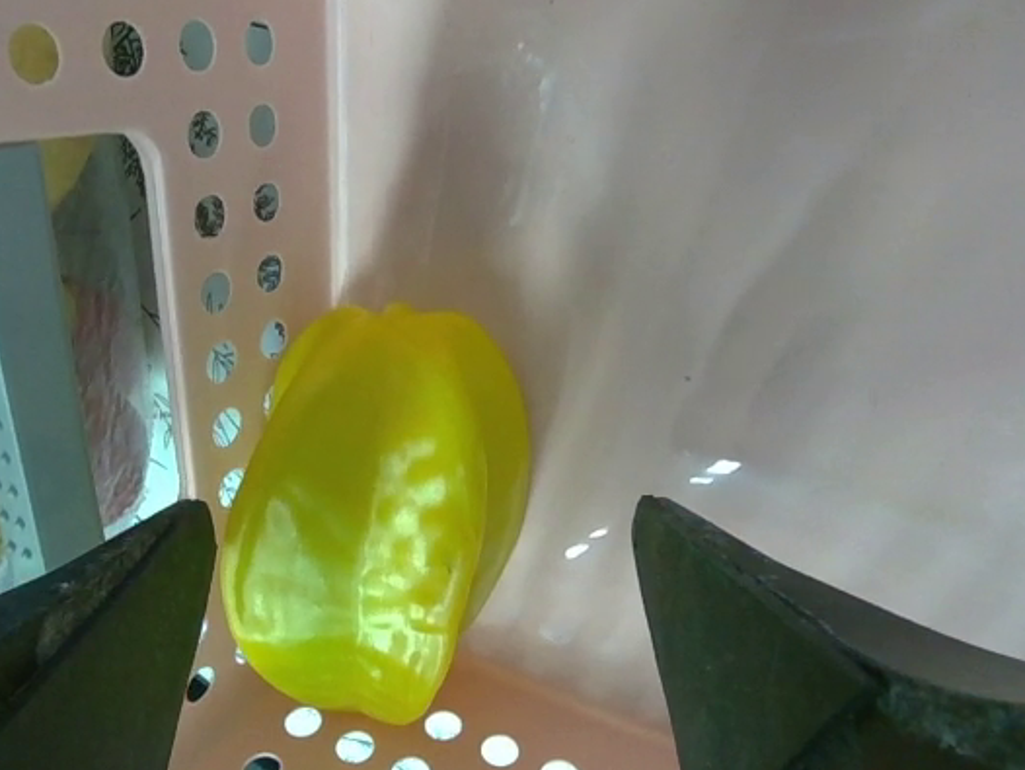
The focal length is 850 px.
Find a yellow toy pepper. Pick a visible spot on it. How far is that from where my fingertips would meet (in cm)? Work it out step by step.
Where the fingertips would meet: pixel (422, 515), depth: about 14.9 cm
Yellow toy pepper: pixel (380, 500), depth: about 15.4 cm
Ahead = object depth - fingertip depth = 15.4 - 14.9 = 0.5 cm
Right of the fingertips: about -0.8 cm
Down from the fingertips: about -0.2 cm
Total distance = sqrt(ahead^2 + right^2 + down^2) = sqrt(0.5^2 + (-0.8)^2 + (-0.2)^2) = 1.0 cm
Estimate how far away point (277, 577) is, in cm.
16.1
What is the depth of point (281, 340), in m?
0.184
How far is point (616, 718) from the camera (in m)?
0.200
